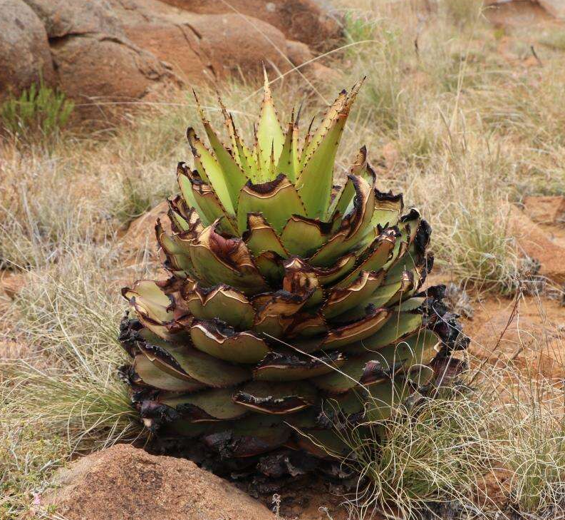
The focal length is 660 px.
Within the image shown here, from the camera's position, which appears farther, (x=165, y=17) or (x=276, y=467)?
(x=165, y=17)

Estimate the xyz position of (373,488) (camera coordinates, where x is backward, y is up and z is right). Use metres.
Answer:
(-2.03, -0.70, 0.28)

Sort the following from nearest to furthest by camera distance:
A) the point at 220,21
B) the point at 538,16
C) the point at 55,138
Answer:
the point at 55,138 → the point at 220,21 → the point at 538,16

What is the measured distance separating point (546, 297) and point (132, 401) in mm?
2159

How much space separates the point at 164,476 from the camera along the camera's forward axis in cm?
175

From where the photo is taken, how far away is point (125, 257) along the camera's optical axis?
12.8ft

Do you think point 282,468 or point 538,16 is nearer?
point 282,468

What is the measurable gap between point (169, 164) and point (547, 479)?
12.9ft

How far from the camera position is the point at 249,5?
904 cm

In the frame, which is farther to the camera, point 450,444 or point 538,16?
point 538,16

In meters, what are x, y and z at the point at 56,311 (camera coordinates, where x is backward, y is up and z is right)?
(-2.84, -0.22, -0.97)

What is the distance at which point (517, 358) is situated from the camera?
8.71 feet

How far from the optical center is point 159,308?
6.98 feet

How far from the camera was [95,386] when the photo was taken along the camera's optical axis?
236 cm

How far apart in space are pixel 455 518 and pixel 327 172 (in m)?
1.09

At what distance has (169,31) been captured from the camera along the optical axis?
25.8 ft

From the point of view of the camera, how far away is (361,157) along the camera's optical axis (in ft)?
6.92

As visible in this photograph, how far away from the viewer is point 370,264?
1945 millimetres

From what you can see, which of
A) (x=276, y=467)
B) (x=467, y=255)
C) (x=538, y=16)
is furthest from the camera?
(x=538, y=16)

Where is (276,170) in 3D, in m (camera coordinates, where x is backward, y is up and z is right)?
(-2.02, 0.27, -0.02)

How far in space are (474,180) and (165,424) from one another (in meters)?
2.66

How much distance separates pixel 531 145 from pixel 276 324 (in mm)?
4003

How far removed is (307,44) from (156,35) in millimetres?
2278
